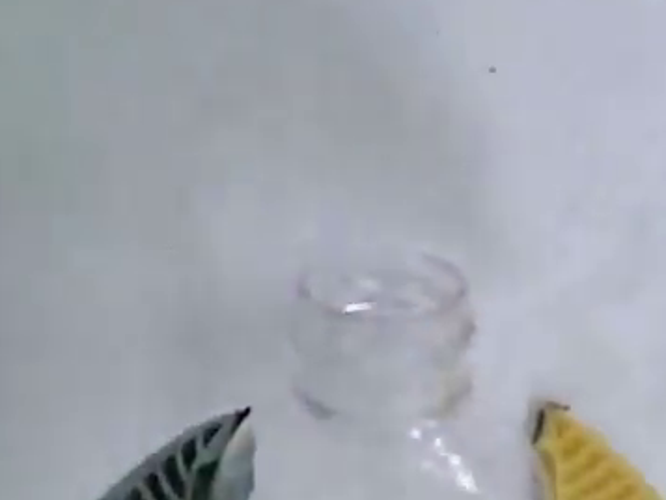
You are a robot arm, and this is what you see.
### please estimate depth for the bottle at 383,325
Measure in mm. Leave out the unit.
152

### Estimate how far from the lens the point at 148,142 is. Measure in mm. Leave out the unit.
157

### What's the z-distance of the point at 254,157 from the camera? Measure in mm. Leave out the unit.
158

